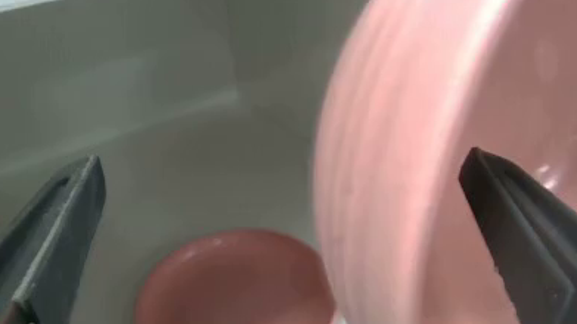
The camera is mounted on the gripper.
Can you tell how much farther the camera is from the spot at 239,218 than from the spot at 281,289? No need to be exact. Around 10 cm deeper.
Is it more than 100 cm from the camera to the spot at 118,180? Answer yes or no. No.
What's the camera depth reading for the spot at 235,274? No need to be exact. It's roughly 44 cm from the lens.
How far back from the lens is the spot at 104,89? No need to be exact. Around 61 cm.
How far away from the viewer does the spot at 194,205 sit? No need to be exact. Somewhere near 54 cm.
Is the spot at 279,217 more distant from the camera than 20 cm? Answer yes or no. Yes.
